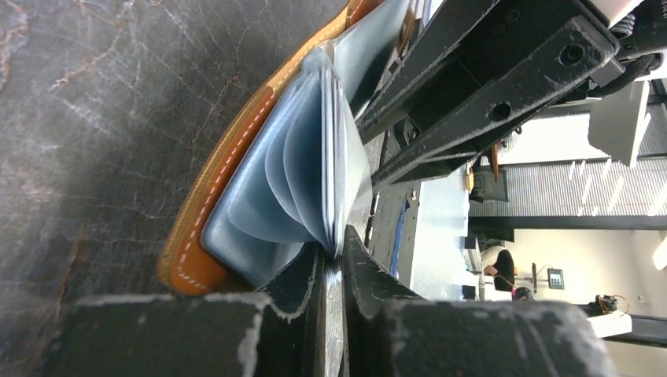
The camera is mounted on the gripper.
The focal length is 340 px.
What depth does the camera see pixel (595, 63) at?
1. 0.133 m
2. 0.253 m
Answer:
1.
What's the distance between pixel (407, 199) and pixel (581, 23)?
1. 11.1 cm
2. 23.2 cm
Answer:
2.
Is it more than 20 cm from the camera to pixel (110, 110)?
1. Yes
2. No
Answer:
2.
